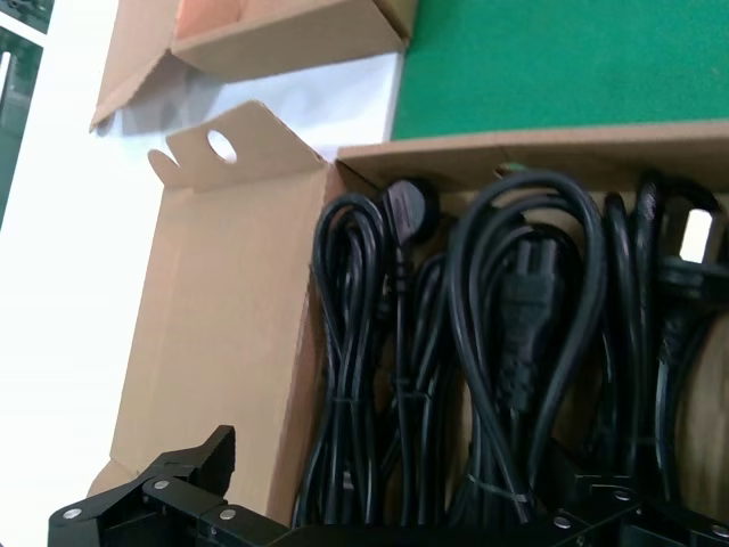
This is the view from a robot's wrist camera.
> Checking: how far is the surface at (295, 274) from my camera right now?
10.2 inches.
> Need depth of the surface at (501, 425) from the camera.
6.7 inches.
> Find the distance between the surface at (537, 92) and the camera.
9.4 inches.
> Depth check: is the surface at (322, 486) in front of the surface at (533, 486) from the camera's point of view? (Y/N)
N.
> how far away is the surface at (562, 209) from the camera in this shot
7.0 inches.
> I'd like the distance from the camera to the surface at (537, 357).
6.7 inches.
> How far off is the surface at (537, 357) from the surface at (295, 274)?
5.6 inches.
